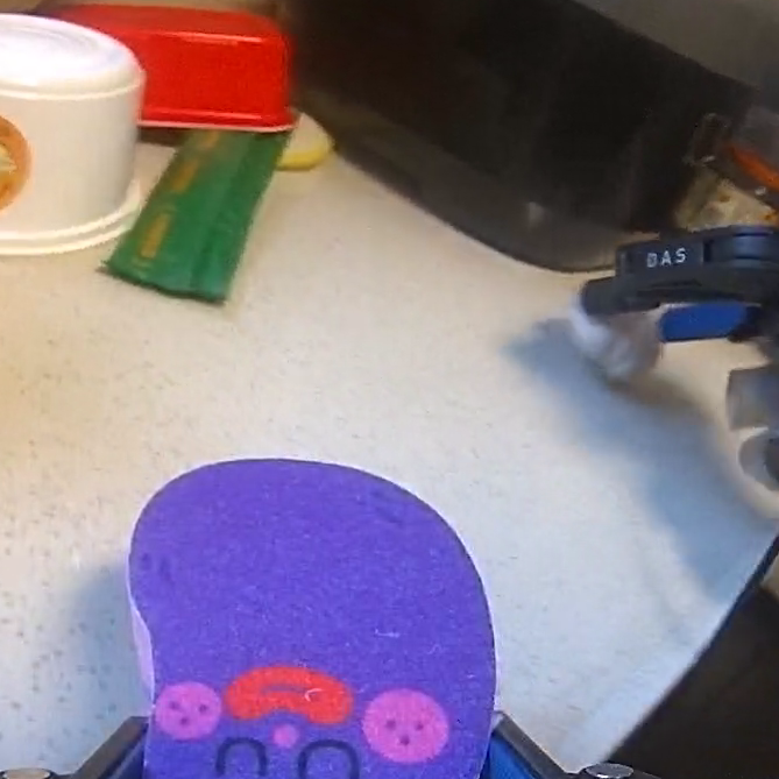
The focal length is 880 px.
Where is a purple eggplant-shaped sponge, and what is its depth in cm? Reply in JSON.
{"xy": [309, 617], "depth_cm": 13.2}
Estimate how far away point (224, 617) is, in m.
0.131
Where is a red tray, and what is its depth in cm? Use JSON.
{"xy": [192, 58], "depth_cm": 44.9}
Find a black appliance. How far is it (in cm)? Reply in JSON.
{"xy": [518, 82], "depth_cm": 47.6}
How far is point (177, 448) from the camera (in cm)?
31.4
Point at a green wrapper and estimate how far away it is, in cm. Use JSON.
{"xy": [204, 221], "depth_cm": 41.0}
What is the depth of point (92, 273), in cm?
37.8
